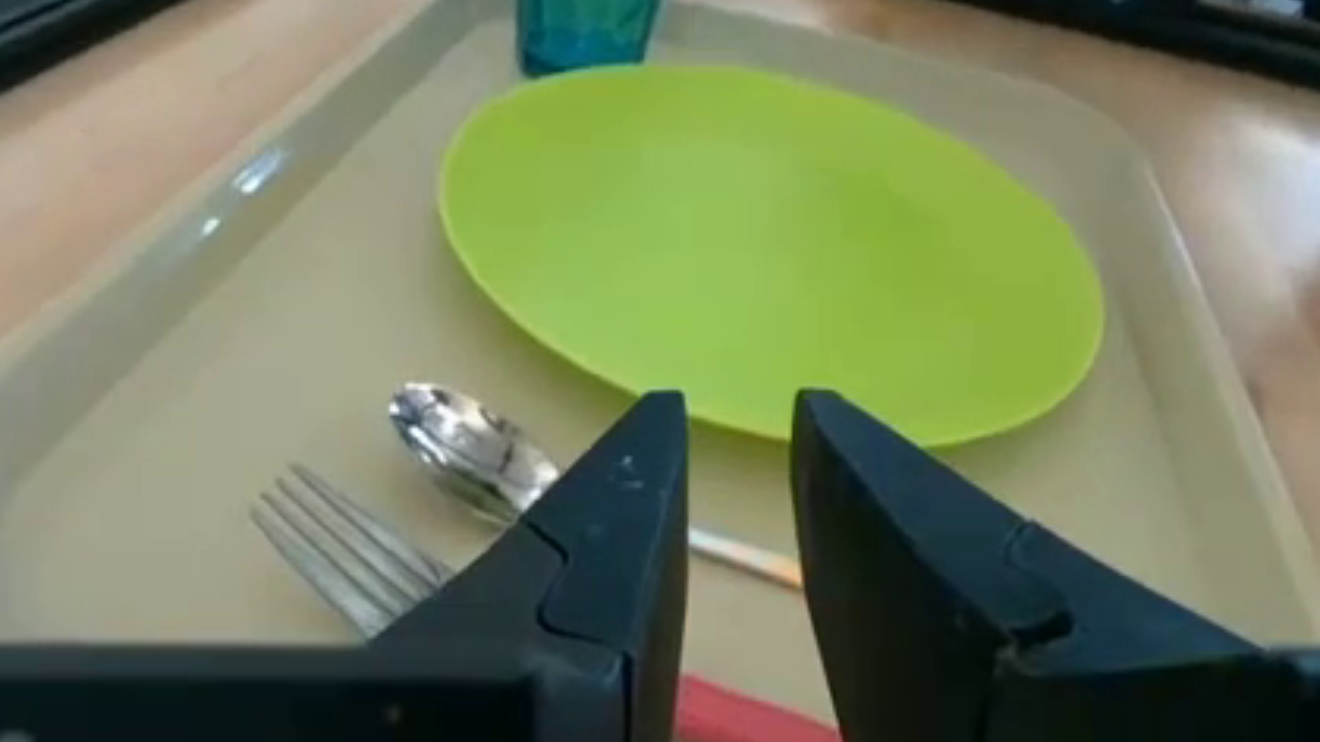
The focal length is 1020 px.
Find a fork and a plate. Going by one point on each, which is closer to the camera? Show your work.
Fork: at (372, 573), depth ~ 23.8 cm
Plate: at (737, 234), depth ~ 39.1 cm
Depths: 23.8 < 39.1
Answer: fork
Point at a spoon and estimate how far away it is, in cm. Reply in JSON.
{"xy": [476, 451], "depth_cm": 26.3}
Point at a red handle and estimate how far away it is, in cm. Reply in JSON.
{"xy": [755, 734], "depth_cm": 21.7}
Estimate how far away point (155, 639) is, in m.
0.217
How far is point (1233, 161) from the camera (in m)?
0.546
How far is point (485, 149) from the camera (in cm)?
39.1
